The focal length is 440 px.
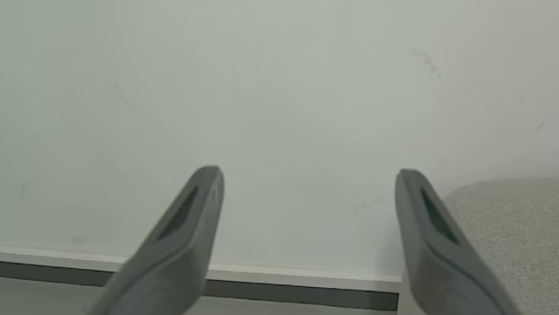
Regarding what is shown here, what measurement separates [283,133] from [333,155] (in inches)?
3.15

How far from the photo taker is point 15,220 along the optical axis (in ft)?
2.62

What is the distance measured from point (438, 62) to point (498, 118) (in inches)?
4.60

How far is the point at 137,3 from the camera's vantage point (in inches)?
23.05

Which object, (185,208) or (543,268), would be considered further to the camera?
(543,268)

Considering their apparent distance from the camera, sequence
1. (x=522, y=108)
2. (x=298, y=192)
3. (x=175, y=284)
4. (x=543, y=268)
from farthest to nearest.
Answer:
(x=298, y=192) > (x=522, y=108) > (x=543, y=268) > (x=175, y=284)

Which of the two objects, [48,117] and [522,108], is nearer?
[522,108]

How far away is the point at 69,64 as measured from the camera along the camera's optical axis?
64.2 cm

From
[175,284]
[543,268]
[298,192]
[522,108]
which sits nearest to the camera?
[175,284]

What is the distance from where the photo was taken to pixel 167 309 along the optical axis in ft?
0.27

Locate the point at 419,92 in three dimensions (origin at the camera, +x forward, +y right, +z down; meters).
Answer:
(0.574, 0.187, -0.088)

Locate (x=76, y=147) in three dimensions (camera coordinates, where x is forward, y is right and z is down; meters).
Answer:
(0.706, -0.315, -0.017)

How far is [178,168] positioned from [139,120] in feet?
0.30

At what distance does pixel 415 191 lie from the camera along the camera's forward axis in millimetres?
96

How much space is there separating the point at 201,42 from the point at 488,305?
0.57 m

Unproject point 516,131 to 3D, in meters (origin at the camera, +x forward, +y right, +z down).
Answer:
(0.576, 0.325, -0.036)

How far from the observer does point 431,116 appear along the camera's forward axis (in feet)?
1.92

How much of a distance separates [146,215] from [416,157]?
0.45m

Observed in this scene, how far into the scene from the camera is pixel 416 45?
21.54 inches

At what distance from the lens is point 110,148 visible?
2.283ft

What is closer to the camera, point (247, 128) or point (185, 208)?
point (185, 208)

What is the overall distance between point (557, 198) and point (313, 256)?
0.41 metres

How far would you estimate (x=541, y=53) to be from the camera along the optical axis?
0.52 m
